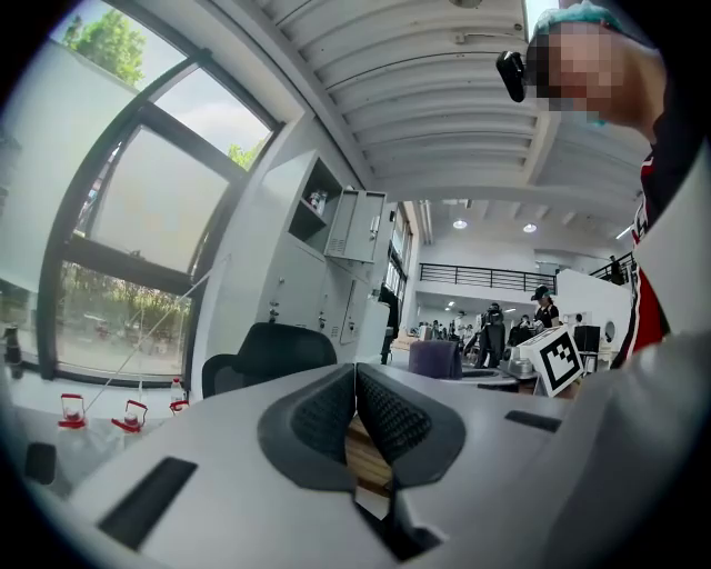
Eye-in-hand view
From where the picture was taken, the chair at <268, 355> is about 0.49 m away.
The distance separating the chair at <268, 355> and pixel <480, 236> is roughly 6.89 m.
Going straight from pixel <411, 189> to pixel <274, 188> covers 1.70 m.
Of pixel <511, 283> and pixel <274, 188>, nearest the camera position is pixel <274, 188>.
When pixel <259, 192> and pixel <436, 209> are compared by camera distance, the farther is pixel <436, 209>.
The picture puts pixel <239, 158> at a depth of 0.96 m.
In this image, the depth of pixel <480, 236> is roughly 5.17 m.
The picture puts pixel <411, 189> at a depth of 1.86 m.
